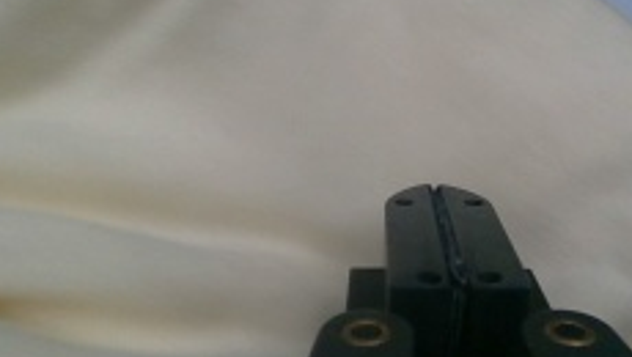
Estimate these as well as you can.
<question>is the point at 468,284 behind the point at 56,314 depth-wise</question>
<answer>no</answer>
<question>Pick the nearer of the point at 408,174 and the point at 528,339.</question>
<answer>point at 528,339</answer>
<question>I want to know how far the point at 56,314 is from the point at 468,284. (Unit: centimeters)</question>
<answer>7.8</answer>
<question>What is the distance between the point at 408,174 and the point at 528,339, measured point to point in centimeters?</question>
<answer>7.6</answer>
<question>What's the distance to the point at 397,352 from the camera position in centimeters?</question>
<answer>6.3</answer>
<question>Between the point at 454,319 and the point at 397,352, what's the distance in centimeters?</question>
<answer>1.2</answer>
